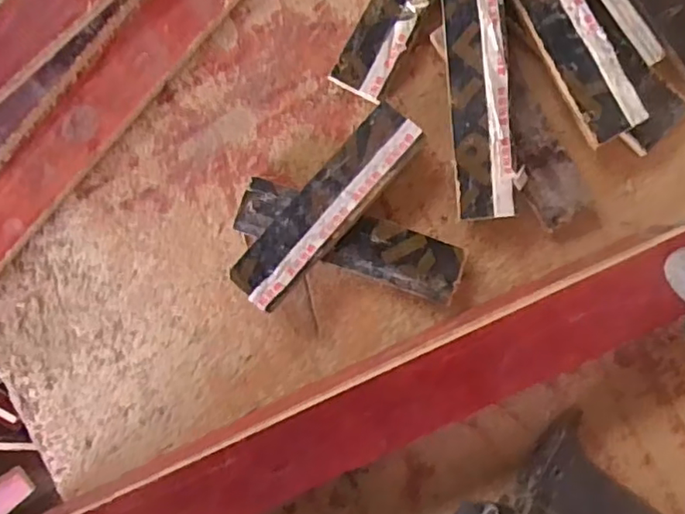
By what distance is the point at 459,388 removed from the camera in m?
0.38

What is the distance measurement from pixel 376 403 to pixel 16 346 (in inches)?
11.21

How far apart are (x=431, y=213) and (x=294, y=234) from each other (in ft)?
0.33

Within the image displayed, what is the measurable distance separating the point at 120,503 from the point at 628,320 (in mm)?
348

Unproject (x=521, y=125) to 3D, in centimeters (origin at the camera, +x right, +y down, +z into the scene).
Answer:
(12.5, -9.2, 41.5)

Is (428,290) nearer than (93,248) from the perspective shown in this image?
Yes

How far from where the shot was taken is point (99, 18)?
0.43m

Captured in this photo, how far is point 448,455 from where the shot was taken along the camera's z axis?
1.426 ft

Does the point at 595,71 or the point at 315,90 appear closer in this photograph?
the point at 595,71

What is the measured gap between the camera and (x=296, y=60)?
0.45 metres

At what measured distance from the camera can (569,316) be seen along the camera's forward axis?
370mm

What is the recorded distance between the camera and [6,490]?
3.396ft

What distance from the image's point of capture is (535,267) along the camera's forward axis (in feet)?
1.42

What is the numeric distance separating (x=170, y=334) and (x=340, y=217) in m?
0.16

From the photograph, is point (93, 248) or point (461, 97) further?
point (93, 248)

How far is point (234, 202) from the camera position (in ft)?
1.49

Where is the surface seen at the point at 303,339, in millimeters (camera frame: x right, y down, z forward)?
(-28, 61, 448)

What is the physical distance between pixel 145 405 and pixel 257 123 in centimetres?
22.8

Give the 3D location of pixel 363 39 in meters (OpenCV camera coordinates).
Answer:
(0.016, -0.154, 0.426)

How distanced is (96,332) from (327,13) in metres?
0.29

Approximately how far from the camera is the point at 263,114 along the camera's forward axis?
448mm
